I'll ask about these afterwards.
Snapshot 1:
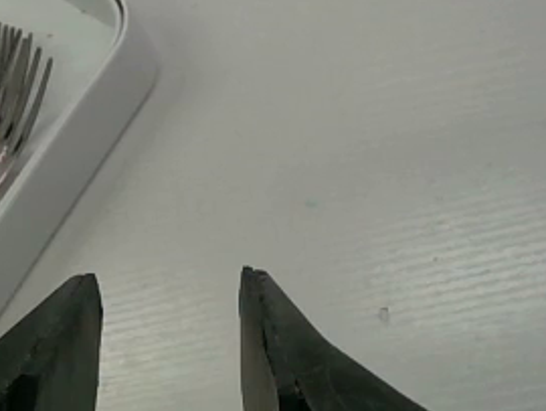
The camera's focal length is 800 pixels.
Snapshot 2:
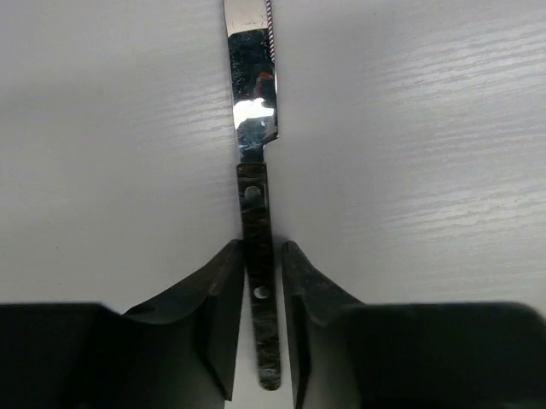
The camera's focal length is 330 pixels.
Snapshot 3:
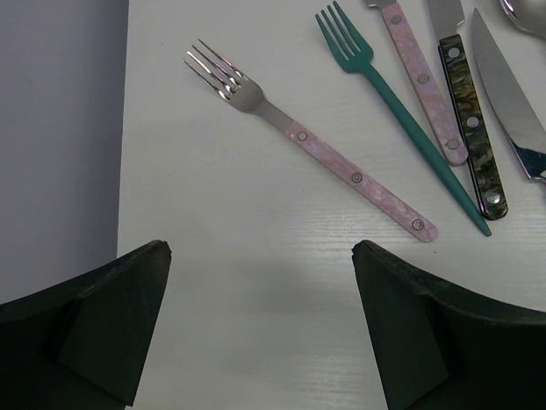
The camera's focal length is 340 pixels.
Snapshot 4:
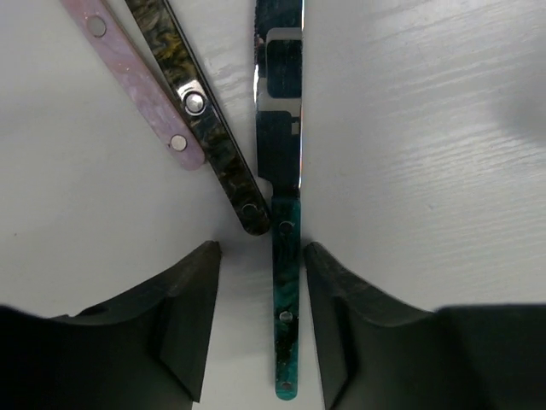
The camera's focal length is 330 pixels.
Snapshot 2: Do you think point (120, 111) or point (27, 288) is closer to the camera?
Comparing point (120, 111) and point (27, 288), the smaller distance from the camera belongs to point (120, 111).
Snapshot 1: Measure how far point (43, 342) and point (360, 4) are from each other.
The Euclidean distance from point (43, 342) to point (360, 4) measures 22 cm.
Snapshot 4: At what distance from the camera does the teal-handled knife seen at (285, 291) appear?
The camera is separated from the teal-handled knife seen at (285, 291) by 15 cm.
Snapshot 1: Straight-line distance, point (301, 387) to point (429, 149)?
The distance separating point (301, 387) and point (429, 149) is roughly 20 cm.
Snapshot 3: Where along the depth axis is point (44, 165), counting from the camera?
The photo places point (44, 165) at a depth of 26 cm.
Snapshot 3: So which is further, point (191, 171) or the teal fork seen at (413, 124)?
Of the two, point (191, 171) and the teal fork seen at (413, 124), the farther is point (191, 171).
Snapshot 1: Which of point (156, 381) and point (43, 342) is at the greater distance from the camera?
Depth comparison of point (156, 381) and point (43, 342): the farther is point (156, 381).
